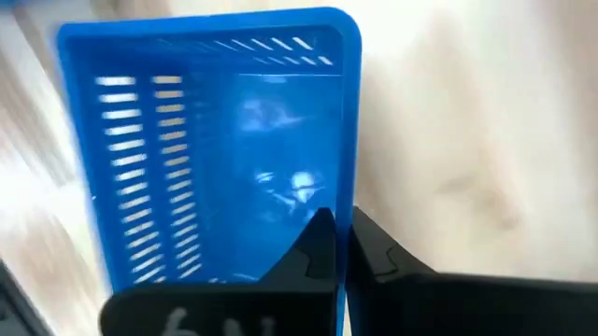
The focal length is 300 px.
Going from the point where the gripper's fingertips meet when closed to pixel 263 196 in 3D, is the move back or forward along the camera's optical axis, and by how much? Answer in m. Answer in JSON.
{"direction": "forward", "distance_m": 0.054}

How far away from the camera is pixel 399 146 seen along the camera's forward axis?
0.16 metres

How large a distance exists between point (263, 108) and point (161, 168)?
2.23 inches

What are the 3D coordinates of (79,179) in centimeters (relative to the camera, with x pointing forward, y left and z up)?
(16.8, 12.3, -0.6)

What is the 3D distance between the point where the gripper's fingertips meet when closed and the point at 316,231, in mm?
26

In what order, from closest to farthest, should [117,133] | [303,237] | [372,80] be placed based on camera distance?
[303,237] → [117,133] → [372,80]

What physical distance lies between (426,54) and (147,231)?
6.15 inches

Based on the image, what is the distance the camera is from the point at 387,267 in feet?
0.21

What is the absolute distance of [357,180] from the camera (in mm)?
160

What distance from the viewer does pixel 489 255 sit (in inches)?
6.51

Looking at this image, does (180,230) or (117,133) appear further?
(180,230)

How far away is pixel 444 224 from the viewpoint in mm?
163

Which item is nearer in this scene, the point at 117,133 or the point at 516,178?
the point at 117,133

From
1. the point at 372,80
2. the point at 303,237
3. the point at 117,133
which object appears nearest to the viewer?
the point at 303,237

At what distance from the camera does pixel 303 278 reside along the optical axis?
2.34 inches

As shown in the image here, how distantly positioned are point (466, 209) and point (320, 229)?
113mm

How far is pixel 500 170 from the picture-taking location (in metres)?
0.16

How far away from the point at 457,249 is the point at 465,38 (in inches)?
4.32

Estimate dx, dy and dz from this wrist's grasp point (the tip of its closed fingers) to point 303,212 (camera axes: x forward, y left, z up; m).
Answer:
(0.053, 0.009, -0.005)

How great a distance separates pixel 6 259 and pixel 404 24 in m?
0.26

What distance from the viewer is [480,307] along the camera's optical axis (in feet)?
0.11

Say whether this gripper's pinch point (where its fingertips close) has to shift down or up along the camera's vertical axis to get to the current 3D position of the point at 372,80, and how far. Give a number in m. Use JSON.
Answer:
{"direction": "up", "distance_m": 0.063}

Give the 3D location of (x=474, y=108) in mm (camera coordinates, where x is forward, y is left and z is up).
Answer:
(152, -88, 31)

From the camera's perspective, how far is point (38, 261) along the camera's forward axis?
178mm

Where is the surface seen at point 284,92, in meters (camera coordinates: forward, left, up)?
(0.151, 0.007, 0.038)

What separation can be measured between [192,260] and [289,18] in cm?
13.6

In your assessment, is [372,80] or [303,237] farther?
[372,80]
